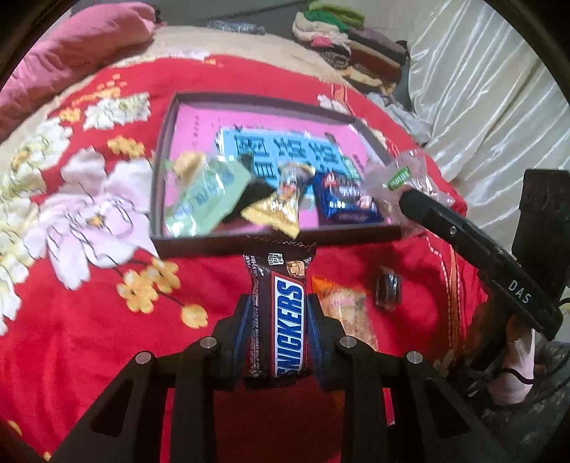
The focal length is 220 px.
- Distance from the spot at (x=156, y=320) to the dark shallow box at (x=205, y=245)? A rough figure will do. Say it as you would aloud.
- Six centimetres
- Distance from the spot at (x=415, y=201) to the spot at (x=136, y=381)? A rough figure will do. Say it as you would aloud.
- Seventeen centimetres
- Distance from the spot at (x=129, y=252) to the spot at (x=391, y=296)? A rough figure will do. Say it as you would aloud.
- Twenty-two centimetres
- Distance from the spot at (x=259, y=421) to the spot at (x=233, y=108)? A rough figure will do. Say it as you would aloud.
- Thirty-five centimetres
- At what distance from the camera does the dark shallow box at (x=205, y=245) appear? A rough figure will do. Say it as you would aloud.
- Fourteen centimetres
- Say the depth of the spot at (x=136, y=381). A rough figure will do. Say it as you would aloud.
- Five centimetres
